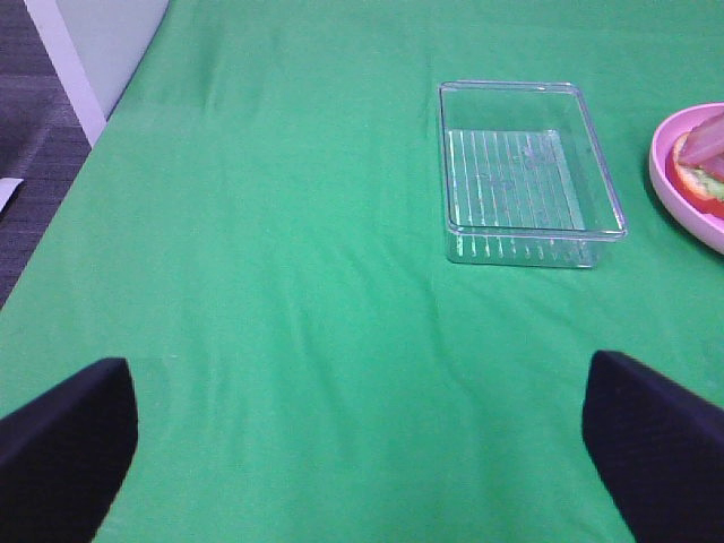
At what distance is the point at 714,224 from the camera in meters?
0.443

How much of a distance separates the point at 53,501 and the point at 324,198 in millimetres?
424

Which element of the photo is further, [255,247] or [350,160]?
[350,160]

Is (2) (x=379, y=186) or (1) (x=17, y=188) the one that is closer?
(2) (x=379, y=186)

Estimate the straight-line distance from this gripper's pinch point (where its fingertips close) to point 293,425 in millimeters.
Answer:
267

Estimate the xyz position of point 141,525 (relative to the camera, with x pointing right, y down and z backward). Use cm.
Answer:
(-12.8, 16.4, -33.1)

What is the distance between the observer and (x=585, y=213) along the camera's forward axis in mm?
495

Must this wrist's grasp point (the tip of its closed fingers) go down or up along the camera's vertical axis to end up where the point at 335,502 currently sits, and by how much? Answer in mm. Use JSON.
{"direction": "down", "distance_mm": 123}

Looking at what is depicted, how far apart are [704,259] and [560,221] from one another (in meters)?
0.116

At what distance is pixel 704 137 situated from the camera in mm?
483

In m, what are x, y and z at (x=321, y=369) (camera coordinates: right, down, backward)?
(-0.027, 0.087, -0.396)

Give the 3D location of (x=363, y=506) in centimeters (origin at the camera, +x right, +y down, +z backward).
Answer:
(0.2, 15.7, -33.9)

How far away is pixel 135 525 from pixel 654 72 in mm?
663

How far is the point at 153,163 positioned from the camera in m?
0.533

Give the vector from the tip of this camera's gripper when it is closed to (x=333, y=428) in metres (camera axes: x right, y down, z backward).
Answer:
(-0.018, 0.088, -0.248)

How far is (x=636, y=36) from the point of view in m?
0.688

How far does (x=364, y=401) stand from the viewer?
38.1 cm

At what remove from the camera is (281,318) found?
42.3 cm

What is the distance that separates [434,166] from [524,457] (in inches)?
10.86

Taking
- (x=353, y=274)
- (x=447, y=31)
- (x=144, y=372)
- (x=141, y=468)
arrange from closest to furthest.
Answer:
(x=141, y=468)
(x=144, y=372)
(x=353, y=274)
(x=447, y=31)

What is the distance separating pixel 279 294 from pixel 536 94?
1.037ft

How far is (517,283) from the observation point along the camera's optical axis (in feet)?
1.464

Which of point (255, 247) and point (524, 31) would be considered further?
point (524, 31)

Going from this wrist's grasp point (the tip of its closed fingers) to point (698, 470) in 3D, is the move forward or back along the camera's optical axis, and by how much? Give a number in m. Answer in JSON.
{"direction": "back", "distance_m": 0.035}

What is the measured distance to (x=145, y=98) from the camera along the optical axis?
0.598m

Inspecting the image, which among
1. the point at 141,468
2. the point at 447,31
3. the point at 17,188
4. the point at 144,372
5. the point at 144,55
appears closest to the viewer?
the point at 141,468

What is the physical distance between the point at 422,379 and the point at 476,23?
50.0 cm
